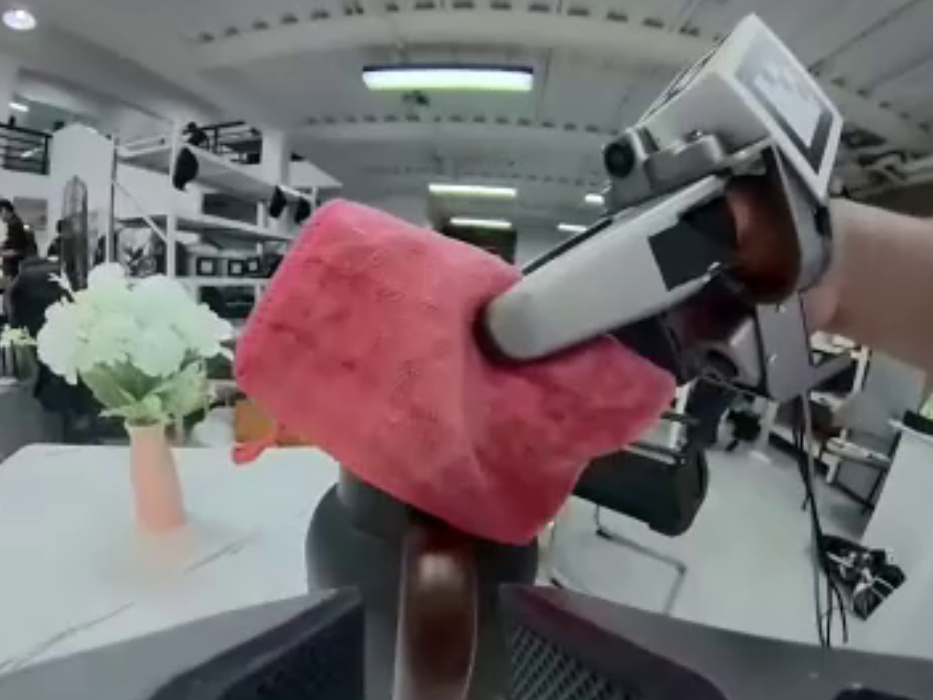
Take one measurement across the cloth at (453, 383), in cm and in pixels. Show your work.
Physical size ≈ 12.7 cm
Endpoints: (281, 268), (581, 468)
Size in the image = sqrt((581 - 281)^2 + (468 - 268)^2) = 361 px
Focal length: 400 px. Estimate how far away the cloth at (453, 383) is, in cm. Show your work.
Distance = focal length * physical size / size in the image = 400 * 12.7 / 361 = 14.1 cm
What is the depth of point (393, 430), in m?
0.130
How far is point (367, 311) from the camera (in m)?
0.127
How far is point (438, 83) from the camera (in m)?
2.413
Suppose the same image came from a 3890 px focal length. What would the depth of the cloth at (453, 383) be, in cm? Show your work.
Distance = focal length * physical size / size in the image = 3890 * 12.7 / 361 = 136.9 cm
